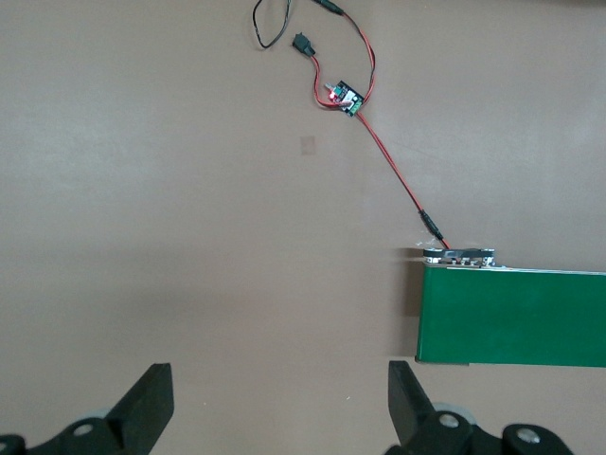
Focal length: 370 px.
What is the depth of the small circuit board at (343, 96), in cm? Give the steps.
Real span: about 6.2 cm
Edge pixels: (328, 84), (359, 108)
Span in pixels = sqrt((359 - 328)^2 + (108 - 84)^2) = 39 px
Depth = focal length * real span / span in pixels = 370 * 6.2 / 39 = 58.8 cm
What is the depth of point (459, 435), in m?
0.10
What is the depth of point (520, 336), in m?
0.56
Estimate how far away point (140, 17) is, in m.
0.56
